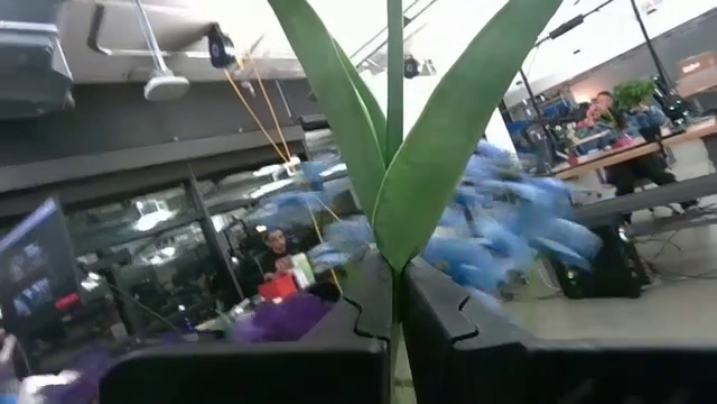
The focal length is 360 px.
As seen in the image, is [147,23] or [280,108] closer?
[147,23]

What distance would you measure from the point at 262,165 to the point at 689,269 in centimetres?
380.3

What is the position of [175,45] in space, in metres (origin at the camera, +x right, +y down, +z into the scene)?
(-1.677, -1.376, 3.166)

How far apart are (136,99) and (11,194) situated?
124.6cm

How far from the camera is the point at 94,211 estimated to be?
10.262 feet

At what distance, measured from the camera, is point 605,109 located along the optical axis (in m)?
2.441

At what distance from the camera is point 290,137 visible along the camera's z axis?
14.316 ft

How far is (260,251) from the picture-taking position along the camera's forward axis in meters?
3.867

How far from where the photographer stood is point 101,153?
305.1 cm

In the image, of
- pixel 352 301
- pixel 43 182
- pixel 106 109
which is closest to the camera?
pixel 352 301

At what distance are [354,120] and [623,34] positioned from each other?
13.839 ft

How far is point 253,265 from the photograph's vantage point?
12.440 feet

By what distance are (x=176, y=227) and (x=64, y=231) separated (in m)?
2.799

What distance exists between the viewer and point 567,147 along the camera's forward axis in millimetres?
2647

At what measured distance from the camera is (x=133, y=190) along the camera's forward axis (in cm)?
322.6

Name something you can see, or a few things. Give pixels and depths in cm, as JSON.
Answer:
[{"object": "stem", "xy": [394, 67], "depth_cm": 11.2}]

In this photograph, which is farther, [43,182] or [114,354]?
[43,182]

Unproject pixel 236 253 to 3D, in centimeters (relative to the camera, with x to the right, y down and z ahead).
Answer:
(-133.0, 52.5, 374.0)
